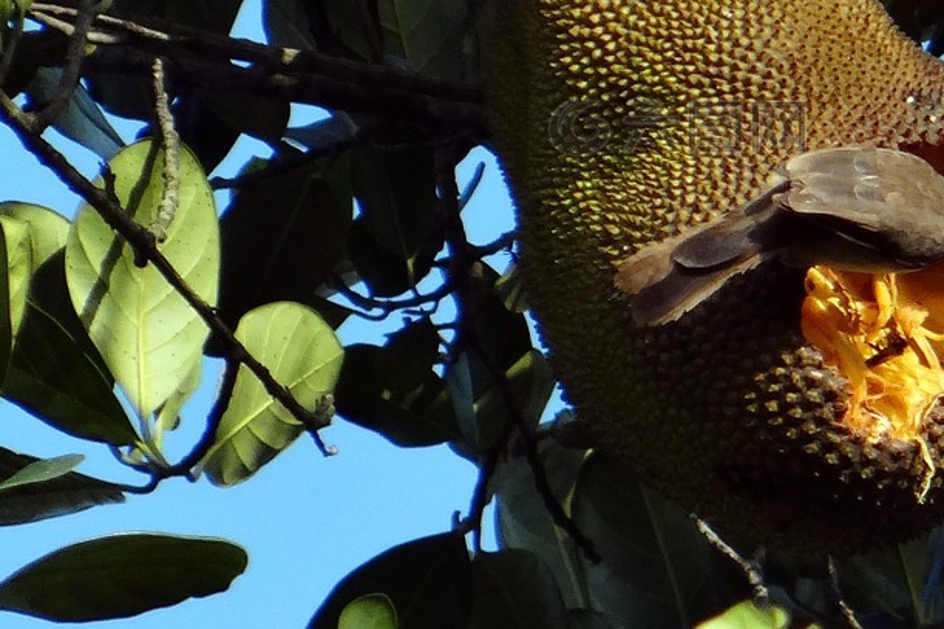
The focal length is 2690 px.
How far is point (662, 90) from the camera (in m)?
1.428
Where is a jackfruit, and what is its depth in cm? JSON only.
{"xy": [700, 119], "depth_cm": 140.6}
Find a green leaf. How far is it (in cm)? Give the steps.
Location: (139, 291)
Endpoints: (142, 418), (149, 142)
Apparent size = √((149 − 142)² + (418 − 142)²) = 276 px
Physical size ≈ 15.5 cm
Depth = focal length × physical size ÷ apparent size = 2690 × 15.5 ÷ 276 = 151.1 cm
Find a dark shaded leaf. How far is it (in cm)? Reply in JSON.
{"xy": [118, 577], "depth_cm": 124.8}
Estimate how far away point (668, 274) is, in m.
1.316
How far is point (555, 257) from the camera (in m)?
1.436
